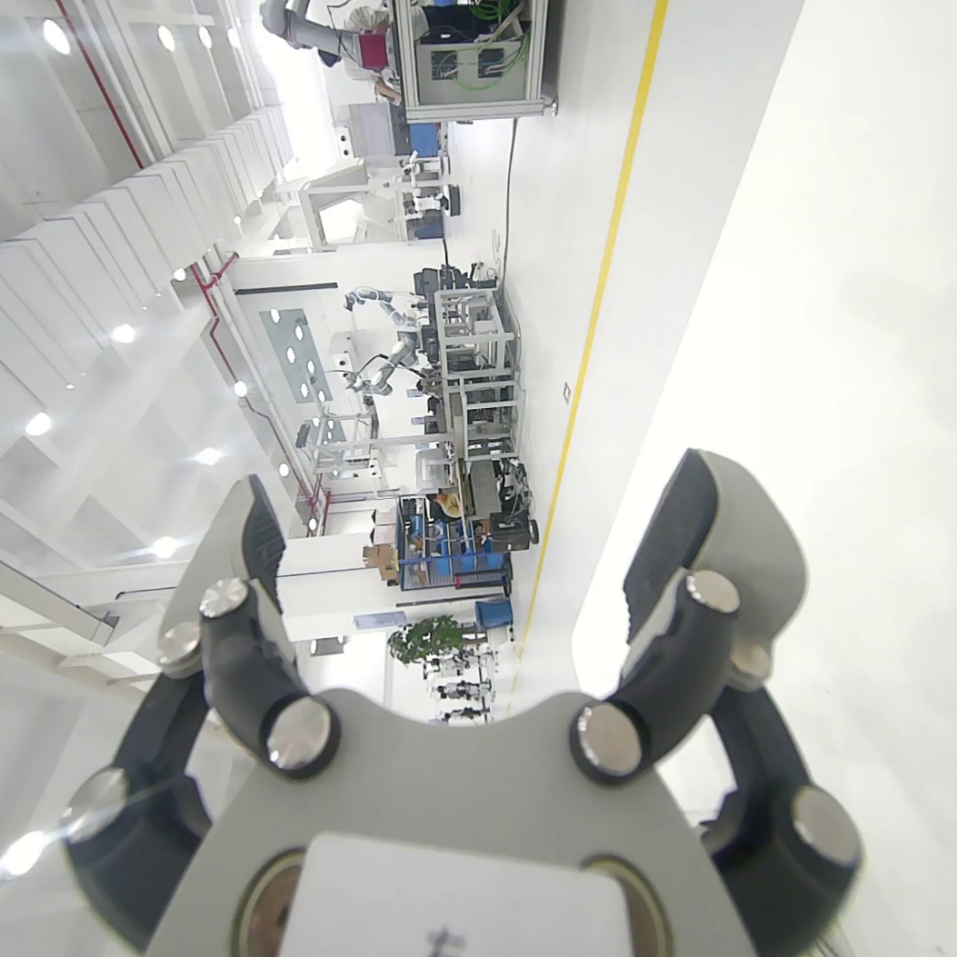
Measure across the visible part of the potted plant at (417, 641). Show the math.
True size ≈ 110.9 cm
Edges: (390, 651), (462, 627)
Size in pixels = √((462 - 390)² + (651 - 627)²) = 76 px
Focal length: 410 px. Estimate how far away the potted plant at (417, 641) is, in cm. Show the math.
Distance from the camera = focal length · true size / size in pixels = 410 · 110.9 / 76 = 598.3 cm
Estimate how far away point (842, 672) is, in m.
0.245
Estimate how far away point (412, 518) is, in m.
5.728
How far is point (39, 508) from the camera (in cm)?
392.7
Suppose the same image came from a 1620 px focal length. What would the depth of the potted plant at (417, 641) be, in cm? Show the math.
Distance from the camera = focal length · true size / size in pixels = 1620 · 110.9 / 76 = 2363.9 cm
